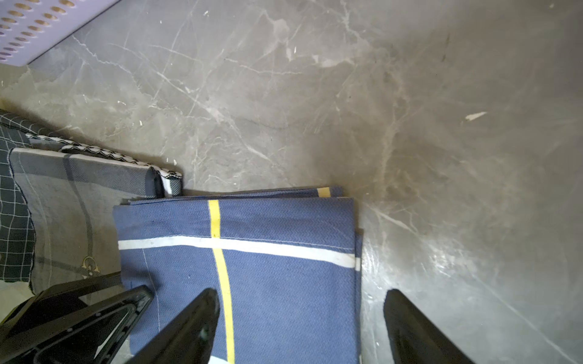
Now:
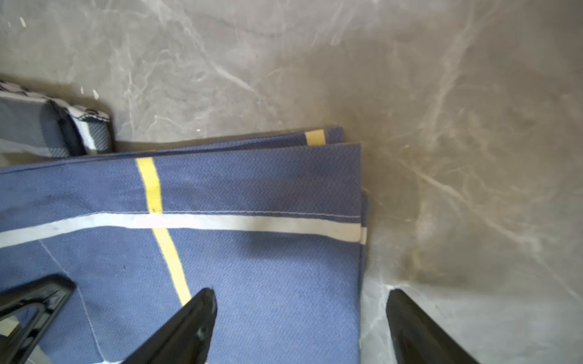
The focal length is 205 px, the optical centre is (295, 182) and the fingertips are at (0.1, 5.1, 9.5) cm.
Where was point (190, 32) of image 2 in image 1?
[233, 127]
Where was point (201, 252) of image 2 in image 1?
[242, 269]
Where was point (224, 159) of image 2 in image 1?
[264, 203]
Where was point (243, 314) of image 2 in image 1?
[268, 323]
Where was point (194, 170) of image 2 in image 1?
[243, 210]
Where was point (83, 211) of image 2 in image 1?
[168, 233]
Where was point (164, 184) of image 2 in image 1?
[223, 218]
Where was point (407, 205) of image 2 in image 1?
[374, 235]
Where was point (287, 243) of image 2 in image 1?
[303, 266]
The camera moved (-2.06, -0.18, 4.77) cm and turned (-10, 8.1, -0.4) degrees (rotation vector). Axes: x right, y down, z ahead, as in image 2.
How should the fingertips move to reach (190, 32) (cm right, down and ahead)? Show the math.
Same point in image 1: (233, 127)
Lens distortion: small
With the camera's turn undone = (233, 127) rotated by (10, -8.1, 0.4) degrees = (195, 81)
Disparity in y = 81 - 32 = 49 px
Pixels from centre = 81 - 182 = -101 px
Depth = (focal length × move down - pixels from centre × move ahead) / disparity = (205 × (-0.18) - (-101) × 4.77) / 49 = (-36.9 - (-481.77)) / 49 = 444.87 / 49 = 9.1 cm
Right of the camera ≈ -4.7 cm
Down from the camera ≈ -6.2 cm
Offset = (right, down, depth) - fingertips = (-4.7, -6.2, 9.1) - (0.1, 5.1, 9.5) = (-4.8, -11.3, -0.4) cm
Between the fingers? no
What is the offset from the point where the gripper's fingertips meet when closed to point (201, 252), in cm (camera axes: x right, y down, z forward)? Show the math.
Same point in image 1: (242, 269)
Lens distortion: small, but non-square pixels can throw off triangulation
Depth ≈ 12.1 cm
Right of the camera ≈ -5.6 cm
Down from the camera ≈ 3.9 cm
Offset = (right, down, depth) - fingertips = (-5.6, 3.9, 12.1) - (0.1, 5.1, 9.5) = (-5.7, -1.2, 2.6) cm
Between the fingers? no
